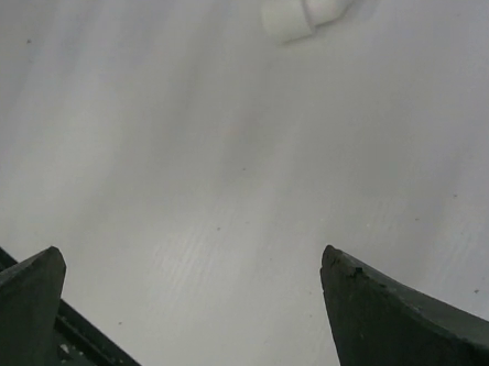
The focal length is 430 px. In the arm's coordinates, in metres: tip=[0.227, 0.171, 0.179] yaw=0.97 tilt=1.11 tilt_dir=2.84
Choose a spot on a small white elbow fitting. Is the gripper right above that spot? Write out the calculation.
Small white elbow fitting: pixel (295, 9)
Spot straight below the gripper: (322, 262)
Error right in the picture: about 0.000 m
Error up in the picture: about 0.163 m
Picture right, in the arm's axes = (cos(yaw), sin(yaw)) = (cos(0.97), sin(0.97)) = (0.565, 0.825)
Picture up, in the arm's axes = (-sin(yaw), cos(yaw)) = (-0.825, 0.565)
Move = error right * picture right + error up * picture up = 0.000 * (0.565, 0.825) + 0.163 * (-0.825, 0.565) = (-0.134, 0.092) m
Goal = tip + move = (0.227, 0.171) + (-0.134, 0.092) = (0.093, 0.263) m
Distance to move = sqrt((-0.134)^2 + 0.092^2) = 0.163 m
Lined up (within 0.02 m)? 0.163 >= 0.02, so no
